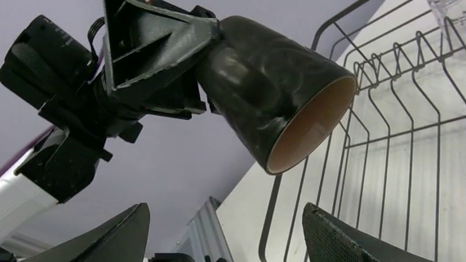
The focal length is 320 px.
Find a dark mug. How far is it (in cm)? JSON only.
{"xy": [282, 96], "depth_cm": 15.4}
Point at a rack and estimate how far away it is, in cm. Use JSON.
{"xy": [395, 173], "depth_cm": 41.0}
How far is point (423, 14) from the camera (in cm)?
51.0
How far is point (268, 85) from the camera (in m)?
0.159
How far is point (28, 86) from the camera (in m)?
0.277
